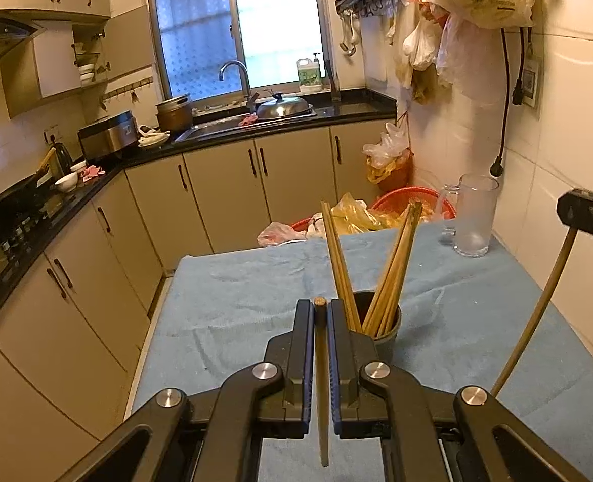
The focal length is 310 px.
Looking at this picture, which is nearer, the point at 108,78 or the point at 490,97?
the point at 490,97

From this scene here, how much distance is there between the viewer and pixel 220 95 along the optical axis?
1889 millimetres

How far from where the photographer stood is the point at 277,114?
1515 mm

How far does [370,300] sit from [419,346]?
0.12 m

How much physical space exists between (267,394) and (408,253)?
309 mm

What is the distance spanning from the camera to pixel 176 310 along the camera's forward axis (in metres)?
0.55

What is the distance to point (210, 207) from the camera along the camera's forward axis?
1602 mm

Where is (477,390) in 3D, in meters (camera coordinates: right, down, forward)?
(0.045, 0.039, 0.063)

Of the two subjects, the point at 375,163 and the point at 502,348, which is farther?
the point at 375,163

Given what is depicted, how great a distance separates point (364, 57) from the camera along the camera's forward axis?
1528mm

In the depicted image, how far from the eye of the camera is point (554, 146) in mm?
455

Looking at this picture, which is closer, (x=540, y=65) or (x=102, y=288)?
(x=540, y=65)

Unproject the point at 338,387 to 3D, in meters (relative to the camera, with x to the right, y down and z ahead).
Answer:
(0.010, 0.039, 0.075)

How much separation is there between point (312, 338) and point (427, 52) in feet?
3.22

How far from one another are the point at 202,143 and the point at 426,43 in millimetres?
1089

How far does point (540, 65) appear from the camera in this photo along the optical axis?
1.360ft

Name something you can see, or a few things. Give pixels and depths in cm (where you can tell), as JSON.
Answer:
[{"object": "frosted glass jug", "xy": [475, 215]}, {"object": "blue cloth", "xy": [242, 296], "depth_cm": 56.1}, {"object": "dark cup", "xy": [388, 340], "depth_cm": 33.9}]

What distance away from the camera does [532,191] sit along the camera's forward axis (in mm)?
560
